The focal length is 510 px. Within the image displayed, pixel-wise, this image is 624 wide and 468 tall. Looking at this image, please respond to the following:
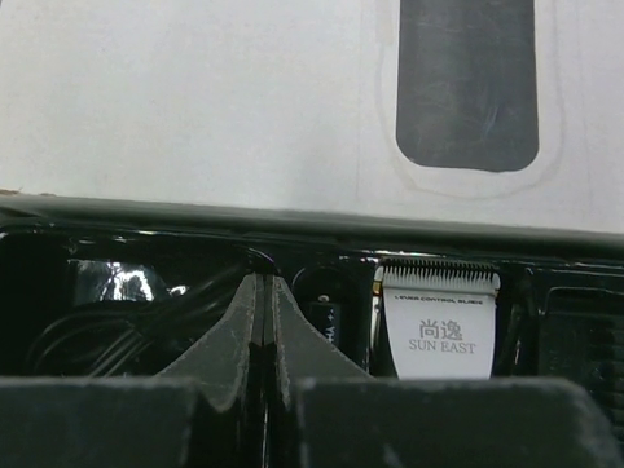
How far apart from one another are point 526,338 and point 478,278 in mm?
24

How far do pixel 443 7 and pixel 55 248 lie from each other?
155 millimetres

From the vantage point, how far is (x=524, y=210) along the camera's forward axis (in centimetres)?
16.1

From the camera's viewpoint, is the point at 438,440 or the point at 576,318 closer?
the point at 438,440

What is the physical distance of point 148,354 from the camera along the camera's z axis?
17.5 cm

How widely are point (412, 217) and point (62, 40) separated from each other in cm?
13.1

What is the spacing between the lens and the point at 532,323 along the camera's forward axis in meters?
0.17

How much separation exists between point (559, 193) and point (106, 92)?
5.86 inches

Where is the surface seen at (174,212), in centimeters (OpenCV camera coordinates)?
(-4.6, -0.7, 16.5)

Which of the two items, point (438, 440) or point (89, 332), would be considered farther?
point (89, 332)

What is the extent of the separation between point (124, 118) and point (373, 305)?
0.336 feet

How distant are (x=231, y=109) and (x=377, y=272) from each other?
0.07 meters

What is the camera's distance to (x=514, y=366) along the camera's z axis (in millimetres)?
174

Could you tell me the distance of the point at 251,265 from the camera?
0.17 metres

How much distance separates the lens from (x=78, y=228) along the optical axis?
0.537 ft

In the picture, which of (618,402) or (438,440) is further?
(618,402)

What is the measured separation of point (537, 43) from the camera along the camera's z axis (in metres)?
0.17

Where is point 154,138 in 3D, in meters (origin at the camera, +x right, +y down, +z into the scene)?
(-0.051, -0.031, 0.161)

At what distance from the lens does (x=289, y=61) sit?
0.17 m

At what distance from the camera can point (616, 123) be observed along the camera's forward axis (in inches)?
6.51

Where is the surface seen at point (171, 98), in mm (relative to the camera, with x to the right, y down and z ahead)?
(-46, -45, 163)
